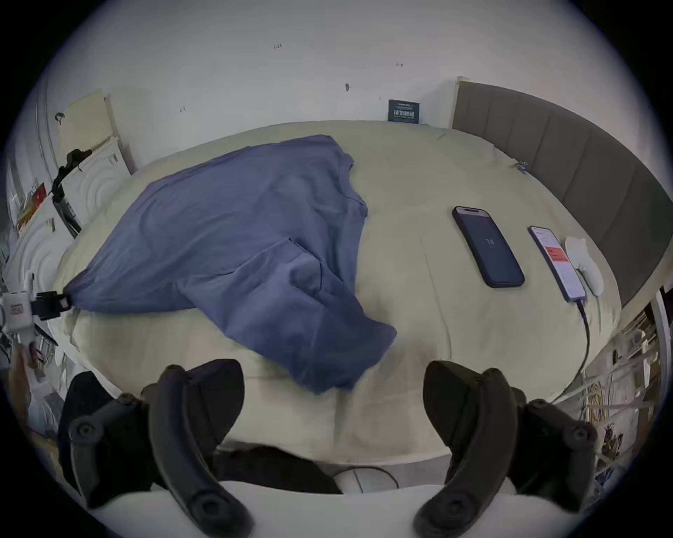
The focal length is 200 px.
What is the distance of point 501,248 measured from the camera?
0.732 feet

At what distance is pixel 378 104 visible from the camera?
0.812m

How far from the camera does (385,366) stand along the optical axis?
0.150 meters

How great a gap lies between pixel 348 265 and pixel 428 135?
0.691 metres

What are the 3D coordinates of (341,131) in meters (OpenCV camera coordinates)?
(0.017, -0.495, 0.602)

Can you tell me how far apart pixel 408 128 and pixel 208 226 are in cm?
81.4

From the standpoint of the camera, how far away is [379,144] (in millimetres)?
473

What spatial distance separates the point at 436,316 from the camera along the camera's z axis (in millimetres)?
175

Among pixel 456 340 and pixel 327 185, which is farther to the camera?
pixel 327 185

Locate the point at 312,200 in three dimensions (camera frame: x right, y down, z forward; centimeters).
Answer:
(-3.4, -9.8, 27.0)

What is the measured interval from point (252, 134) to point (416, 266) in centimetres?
95.6

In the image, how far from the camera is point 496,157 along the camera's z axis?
0.427m

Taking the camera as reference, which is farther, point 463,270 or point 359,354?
point 463,270

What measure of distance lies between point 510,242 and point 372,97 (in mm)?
1027

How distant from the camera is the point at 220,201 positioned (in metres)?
0.284

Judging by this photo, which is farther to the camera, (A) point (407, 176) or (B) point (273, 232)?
(A) point (407, 176)

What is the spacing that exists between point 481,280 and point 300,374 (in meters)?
0.222

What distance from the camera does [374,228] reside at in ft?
0.832

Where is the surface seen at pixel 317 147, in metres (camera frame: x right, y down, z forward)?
(-0.043, -0.278, 0.399)

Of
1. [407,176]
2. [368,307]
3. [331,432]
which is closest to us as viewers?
[331,432]

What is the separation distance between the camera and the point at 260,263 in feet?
0.673

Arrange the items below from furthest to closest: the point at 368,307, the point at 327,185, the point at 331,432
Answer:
the point at 327,185, the point at 368,307, the point at 331,432

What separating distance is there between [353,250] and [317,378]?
13.8 centimetres
